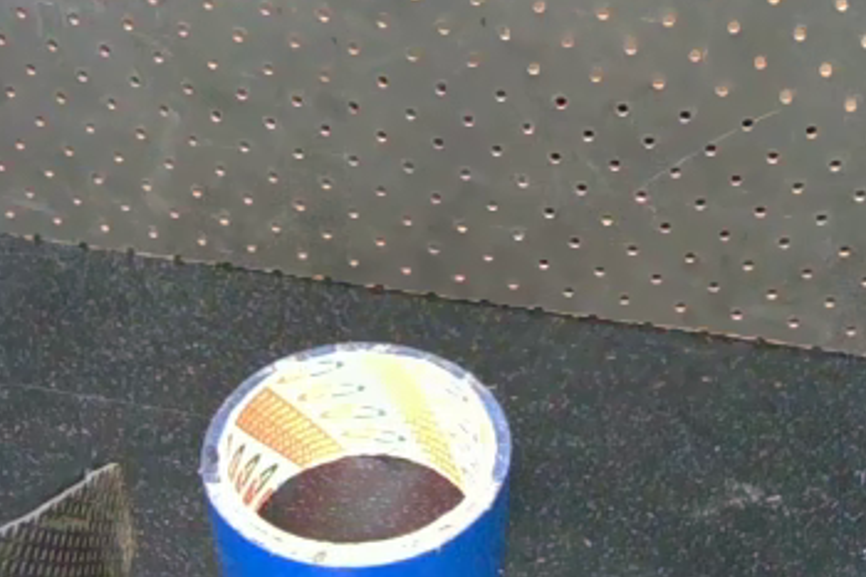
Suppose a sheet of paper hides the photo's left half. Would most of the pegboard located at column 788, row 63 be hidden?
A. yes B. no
B.
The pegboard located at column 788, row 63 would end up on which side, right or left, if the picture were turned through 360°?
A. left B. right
B.
